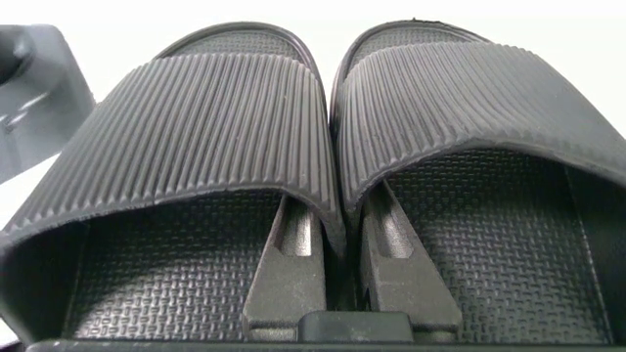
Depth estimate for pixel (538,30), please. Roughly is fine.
That's 32 cm.
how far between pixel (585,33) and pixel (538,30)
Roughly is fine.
It's about 4 cm.
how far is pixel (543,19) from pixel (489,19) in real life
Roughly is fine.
Estimated: 5 cm.
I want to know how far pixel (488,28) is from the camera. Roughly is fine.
Somewhere near 33 cm.
